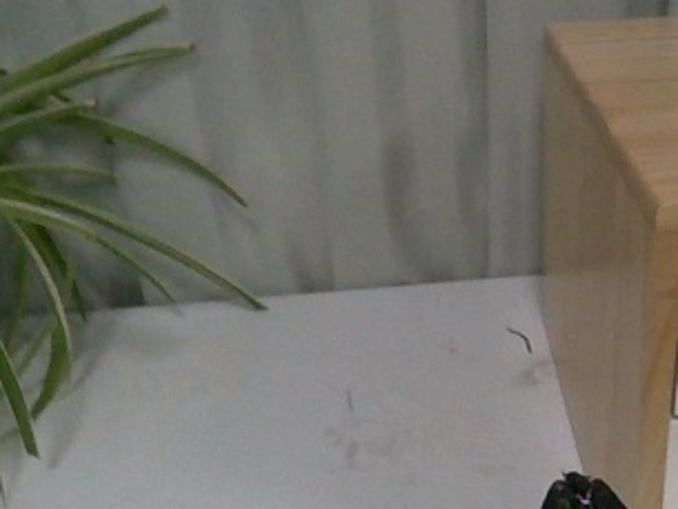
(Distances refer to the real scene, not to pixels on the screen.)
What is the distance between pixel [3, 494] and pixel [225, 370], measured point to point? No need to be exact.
6 in.

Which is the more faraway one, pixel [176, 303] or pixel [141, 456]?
Pixel [176, 303].

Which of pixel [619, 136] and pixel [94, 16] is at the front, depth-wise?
Pixel [619, 136].

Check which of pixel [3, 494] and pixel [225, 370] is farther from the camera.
Pixel [225, 370].

